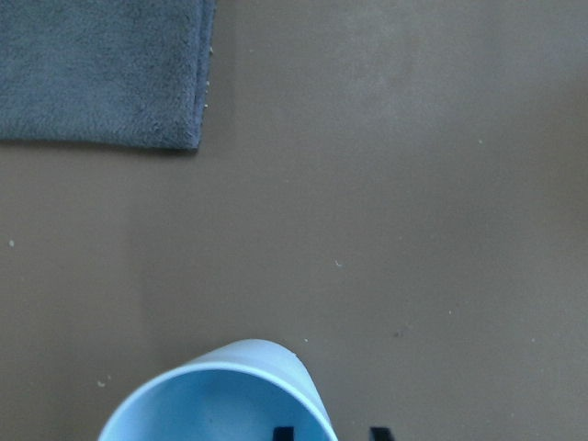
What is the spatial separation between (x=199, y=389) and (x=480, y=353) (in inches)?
5.31

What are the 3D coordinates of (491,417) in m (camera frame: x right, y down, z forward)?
(0.093, 0.094, 0.200)

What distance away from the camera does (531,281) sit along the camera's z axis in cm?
20.4

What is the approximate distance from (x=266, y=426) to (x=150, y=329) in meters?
0.074

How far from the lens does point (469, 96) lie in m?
0.211

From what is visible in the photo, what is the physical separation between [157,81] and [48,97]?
5.5cm

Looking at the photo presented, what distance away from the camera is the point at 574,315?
0.202m

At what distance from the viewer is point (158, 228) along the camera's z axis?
21.3 centimetres

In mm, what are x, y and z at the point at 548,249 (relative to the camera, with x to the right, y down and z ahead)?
(122, 15, 204)

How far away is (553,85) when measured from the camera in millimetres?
209

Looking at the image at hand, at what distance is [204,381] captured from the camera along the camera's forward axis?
20.4cm

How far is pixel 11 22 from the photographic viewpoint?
0.213m

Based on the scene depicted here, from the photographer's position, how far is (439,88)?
0.212 m

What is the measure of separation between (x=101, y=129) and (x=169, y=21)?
6.2cm

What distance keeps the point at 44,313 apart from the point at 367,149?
0.181 meters

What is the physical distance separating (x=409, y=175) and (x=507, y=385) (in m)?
0.110

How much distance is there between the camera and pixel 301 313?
0.680 feet

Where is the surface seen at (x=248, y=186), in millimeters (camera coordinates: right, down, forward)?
(-23, -16, 212)
